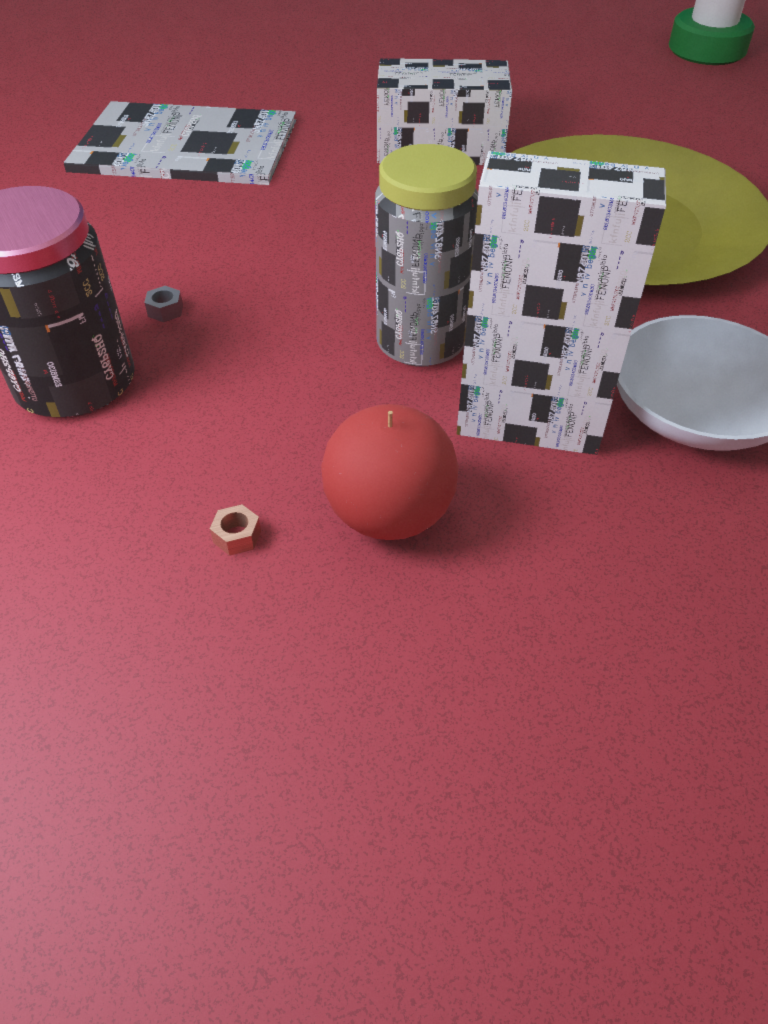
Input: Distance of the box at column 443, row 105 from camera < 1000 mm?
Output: yes
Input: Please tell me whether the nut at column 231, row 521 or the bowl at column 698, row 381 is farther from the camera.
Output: bowl
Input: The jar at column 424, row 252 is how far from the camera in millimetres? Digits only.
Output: 533
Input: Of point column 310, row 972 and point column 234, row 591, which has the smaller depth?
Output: point column 310, row 972
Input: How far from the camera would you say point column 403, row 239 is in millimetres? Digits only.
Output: 530
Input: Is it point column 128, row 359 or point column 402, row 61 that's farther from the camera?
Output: point column 402, row 61
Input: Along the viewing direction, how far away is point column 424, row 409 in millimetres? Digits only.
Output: 581
